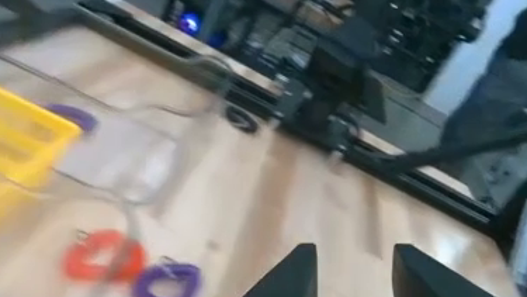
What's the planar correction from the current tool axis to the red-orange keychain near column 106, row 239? Left by 6.8 inches, then down by 4.0 inches
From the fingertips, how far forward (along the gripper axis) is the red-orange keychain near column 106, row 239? 8.6 inches
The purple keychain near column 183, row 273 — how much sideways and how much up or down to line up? Left by 4.6 inches, then down by 5.2 inches
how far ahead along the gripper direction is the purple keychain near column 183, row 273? 8.7 inches
